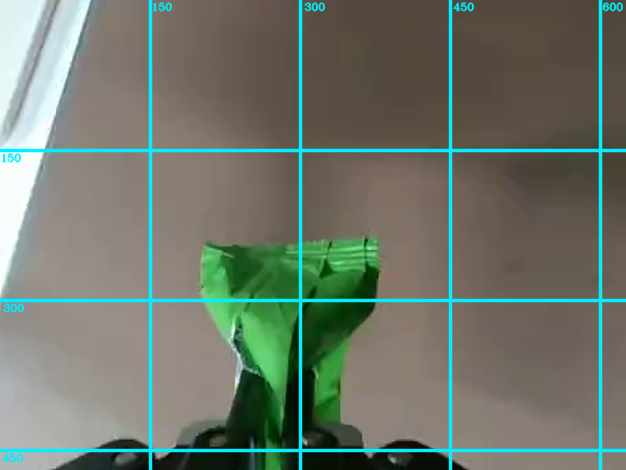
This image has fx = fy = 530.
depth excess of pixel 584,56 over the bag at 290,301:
10.1 cm
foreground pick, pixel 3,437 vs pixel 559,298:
pixel 559,298
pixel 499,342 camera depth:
24.1 cm
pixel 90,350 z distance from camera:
28.8 cm
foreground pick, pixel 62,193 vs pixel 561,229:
pixel 561,229
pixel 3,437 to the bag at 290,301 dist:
24.9 cm
